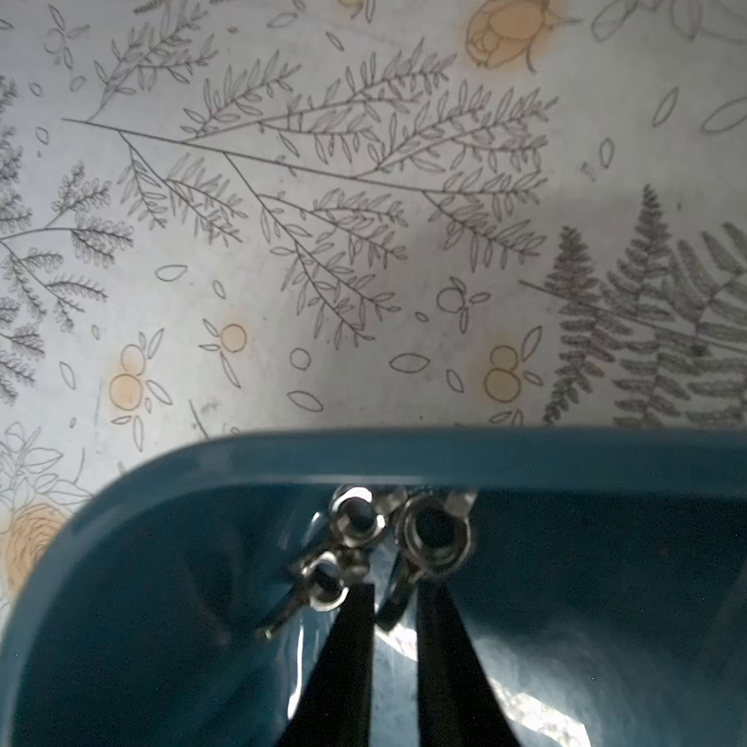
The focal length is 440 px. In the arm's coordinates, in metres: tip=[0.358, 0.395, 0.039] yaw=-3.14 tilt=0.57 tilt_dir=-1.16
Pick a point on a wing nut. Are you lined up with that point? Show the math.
Wing nut: pixel (428, 535)
Spot straight below the gripper: (397, 607)
Gap right in the picture ≈ 0.004 m
Gap up in the picture ≈ 0.010 m
Picture right, in the arm's axes = (cos(yaw), sin(yaw)) = (cos(-3.14), sin(-3.14)) = (-1.000, -0.002)
Picture up, in the arm's axes = (-sin(yaw), cos(yaw)) = (0.002, -1.000)
Move = gap right × picture right + gap up × picture up = 0.004 × (-1.000, -0.002) + 0.010 × (0.002, -1.000) = (-0.004, -0.010) m
Target = tip + move = (0.358, 0.395) + (-0.004, -0.010) = (0.354, 0.385) m
Length of the move = √((-0.004)² + (-0.010)²) = 0.011 m
Lined up (within 0.02 m)? 0.011 < 0.02, so yes
